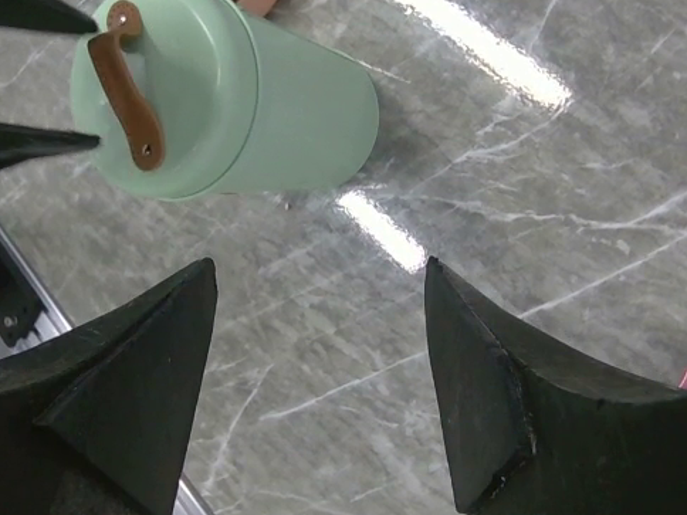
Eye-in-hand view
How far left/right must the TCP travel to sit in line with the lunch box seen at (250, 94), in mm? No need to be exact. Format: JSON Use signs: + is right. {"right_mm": -34}
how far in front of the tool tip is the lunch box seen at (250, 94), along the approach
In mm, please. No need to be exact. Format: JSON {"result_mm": 117}
